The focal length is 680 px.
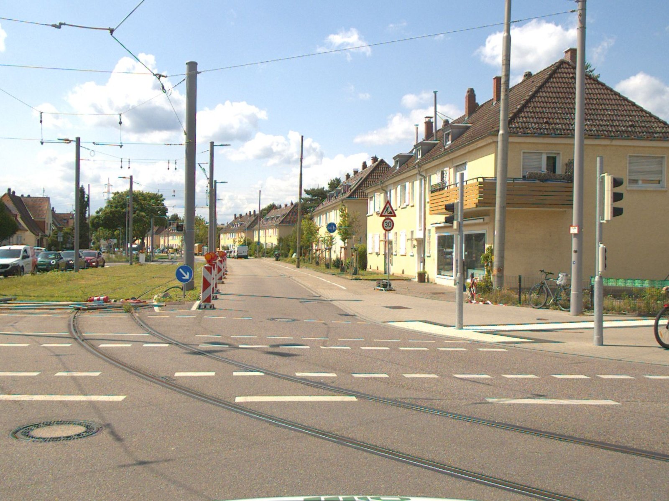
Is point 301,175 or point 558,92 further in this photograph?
point 301,175

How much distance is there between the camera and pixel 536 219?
28522 millimetres

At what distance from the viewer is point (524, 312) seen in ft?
63.7

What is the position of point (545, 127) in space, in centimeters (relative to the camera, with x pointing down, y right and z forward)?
(-497, 896, 2879)

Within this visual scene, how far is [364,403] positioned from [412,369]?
2682mm

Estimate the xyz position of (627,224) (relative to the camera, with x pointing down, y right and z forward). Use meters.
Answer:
(-1.07, 12.54, 29.12)

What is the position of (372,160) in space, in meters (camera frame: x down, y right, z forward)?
(-9.09, 4.02, 71.07)

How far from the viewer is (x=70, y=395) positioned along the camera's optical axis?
704 centimetres

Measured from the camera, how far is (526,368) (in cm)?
1000

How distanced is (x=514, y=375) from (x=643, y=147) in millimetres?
23423

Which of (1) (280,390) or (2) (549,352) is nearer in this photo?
(1) (280,390)

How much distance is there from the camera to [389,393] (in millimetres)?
7606

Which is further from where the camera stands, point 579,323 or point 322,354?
point 579,323

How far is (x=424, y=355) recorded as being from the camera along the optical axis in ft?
36.2

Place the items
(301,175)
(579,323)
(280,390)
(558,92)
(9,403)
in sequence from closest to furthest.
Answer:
1. (9,403)
2. (280,390)
3. (579,323)
4. (558,92)
5. (301,175)

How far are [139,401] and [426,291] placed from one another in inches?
953

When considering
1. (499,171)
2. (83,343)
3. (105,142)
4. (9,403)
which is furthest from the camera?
(105,142)

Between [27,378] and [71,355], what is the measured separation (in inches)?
80.7

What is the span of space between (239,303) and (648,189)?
18588 mm

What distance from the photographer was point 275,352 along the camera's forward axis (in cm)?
1065

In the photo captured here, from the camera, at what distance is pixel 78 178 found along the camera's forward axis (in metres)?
44.7

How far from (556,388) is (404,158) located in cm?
4148

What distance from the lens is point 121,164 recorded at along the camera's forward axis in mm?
44947
